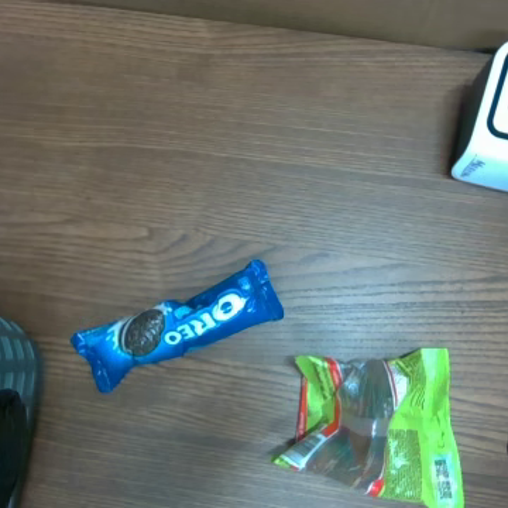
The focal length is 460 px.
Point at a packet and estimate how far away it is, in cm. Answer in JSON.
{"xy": [377, 443], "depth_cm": 38.7}
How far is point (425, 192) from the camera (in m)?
0.483
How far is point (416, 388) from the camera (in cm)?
43.2
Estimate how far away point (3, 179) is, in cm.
48.2
